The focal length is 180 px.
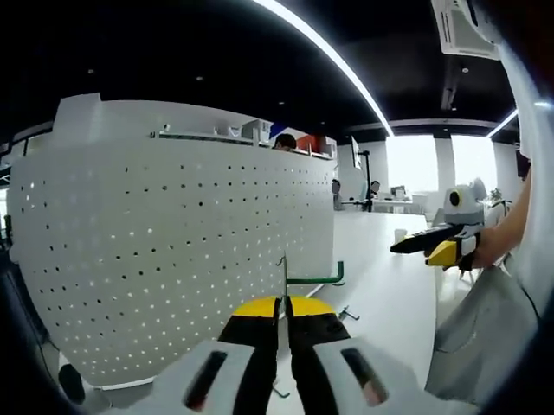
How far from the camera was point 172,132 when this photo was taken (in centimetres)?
178.5

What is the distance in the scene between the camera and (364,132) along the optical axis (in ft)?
15.544

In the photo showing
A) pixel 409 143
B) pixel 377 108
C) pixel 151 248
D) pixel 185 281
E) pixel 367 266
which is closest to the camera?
pixel 151 248

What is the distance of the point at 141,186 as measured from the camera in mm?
175

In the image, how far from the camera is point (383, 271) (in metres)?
0.558

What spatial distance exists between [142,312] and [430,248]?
0.439m

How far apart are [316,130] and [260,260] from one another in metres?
4.898

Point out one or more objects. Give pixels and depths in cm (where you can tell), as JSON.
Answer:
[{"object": "green-tipped wire hook", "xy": [313, 278]}, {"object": "white tabletop", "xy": [381, 277], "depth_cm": 51.8}, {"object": "white perforated mounting plate", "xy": [173, 259], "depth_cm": 21.0}]

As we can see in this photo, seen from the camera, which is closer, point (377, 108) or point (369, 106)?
point (377, 108)

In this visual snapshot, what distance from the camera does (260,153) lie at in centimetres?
31.2

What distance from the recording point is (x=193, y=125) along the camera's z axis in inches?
94.12

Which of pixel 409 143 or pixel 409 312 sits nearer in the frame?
pixel 409 312

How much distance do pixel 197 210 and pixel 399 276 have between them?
0.622 m

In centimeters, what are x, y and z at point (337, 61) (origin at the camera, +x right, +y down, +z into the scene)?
(70.3, -183.7, 160.1)

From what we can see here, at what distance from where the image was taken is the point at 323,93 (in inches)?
114.82

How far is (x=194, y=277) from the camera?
0.765 ft

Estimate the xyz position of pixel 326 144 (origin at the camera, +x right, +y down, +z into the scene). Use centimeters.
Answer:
(125.4, -178.5, 456.4)

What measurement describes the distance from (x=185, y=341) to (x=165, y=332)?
4.2 centimetres
